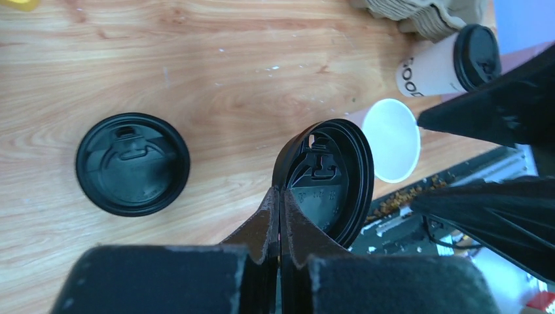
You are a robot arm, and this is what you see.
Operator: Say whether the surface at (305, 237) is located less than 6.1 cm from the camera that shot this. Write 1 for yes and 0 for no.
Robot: 0
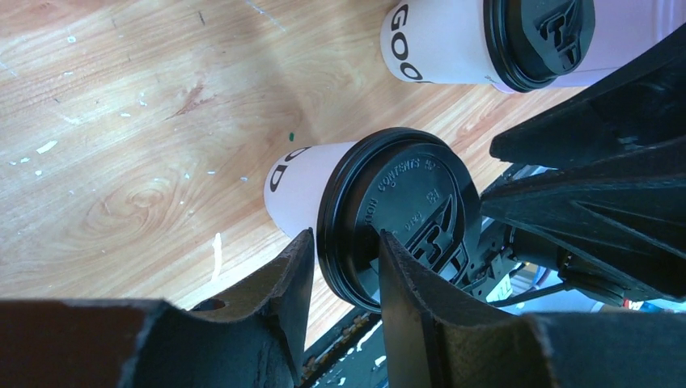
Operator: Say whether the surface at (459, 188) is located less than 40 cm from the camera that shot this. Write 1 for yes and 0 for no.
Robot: 1
